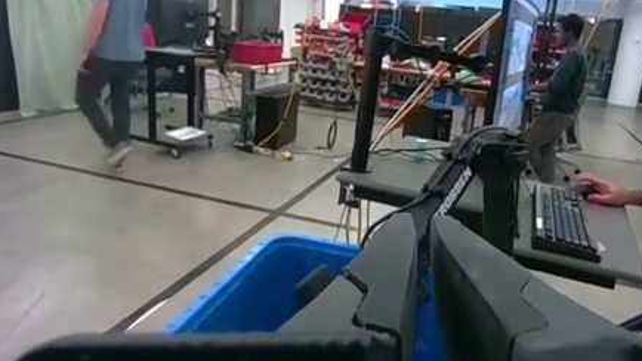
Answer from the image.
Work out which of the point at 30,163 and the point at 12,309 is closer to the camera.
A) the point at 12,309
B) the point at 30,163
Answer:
A
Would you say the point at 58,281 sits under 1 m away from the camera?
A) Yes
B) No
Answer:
B
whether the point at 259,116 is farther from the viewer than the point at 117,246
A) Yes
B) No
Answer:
A
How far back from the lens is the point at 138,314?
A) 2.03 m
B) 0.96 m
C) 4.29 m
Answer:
A
